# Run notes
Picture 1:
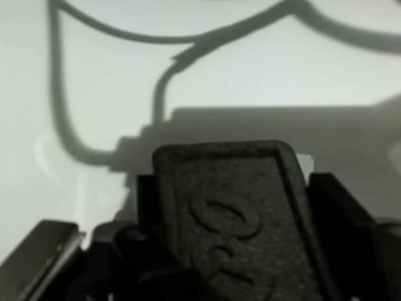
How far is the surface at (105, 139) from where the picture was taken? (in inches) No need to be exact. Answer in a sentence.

From the viewpoint of this photo, the surface at (105, 139) is 10 inches away.

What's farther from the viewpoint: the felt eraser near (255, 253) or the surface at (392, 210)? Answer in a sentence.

Comparing how far the felt eraser near (255, 253) and the surface at (392, 210) are from the camera, the farther is the surface at (392, 210).

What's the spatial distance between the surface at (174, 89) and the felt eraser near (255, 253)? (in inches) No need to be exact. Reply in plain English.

Straight-line distance, the surface at (174, 89) to the felt eraser near (255, 253): 6 inches.

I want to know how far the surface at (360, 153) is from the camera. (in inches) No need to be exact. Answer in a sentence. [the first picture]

The z-distance from the camera to the surface at (360, 153) is 10 inches.

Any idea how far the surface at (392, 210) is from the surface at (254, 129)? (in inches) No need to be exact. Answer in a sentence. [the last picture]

The distance separating the surface at (392, 210) and the surface at (254, 129) is roughly 3 inches.

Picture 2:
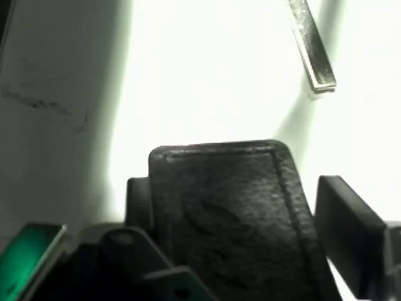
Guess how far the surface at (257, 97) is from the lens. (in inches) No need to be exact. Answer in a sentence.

The estimated depth of the surface at (257, 97) from the camera is 9 inches.

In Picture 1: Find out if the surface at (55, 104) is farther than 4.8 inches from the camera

Yes.

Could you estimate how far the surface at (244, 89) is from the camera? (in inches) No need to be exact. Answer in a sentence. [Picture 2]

As far as I can tell, the surface at (244, 89) is 9 inches from the camera.

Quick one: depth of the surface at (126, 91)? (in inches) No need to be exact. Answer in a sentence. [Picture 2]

Relative to the camera, the surface at (126, 91) sits at a depth of 9 inches.

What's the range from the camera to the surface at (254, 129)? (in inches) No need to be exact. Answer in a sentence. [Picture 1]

The picture puts the surface at (254, 129) at a depth of 10 inches.

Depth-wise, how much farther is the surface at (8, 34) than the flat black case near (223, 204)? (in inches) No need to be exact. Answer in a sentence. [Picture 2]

The offset in depth of the surface at (8, 34) relative to the flat black case near (223, 204) is 3 inches.

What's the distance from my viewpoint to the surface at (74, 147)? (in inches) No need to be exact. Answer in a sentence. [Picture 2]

The surface at (74, 147) lies at roughly 8 inches from the camera.

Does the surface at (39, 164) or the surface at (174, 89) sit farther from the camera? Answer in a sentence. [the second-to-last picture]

Out of the surface at (39, 164) and the surface at (174, 89), the one further from the camera is the surface at (174, 89).

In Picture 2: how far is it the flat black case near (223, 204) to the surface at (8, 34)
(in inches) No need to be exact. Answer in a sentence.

In the real scene, the flat black case near (223, 204) and the surface at (8, 34) are separated by 5 inches, point to point.

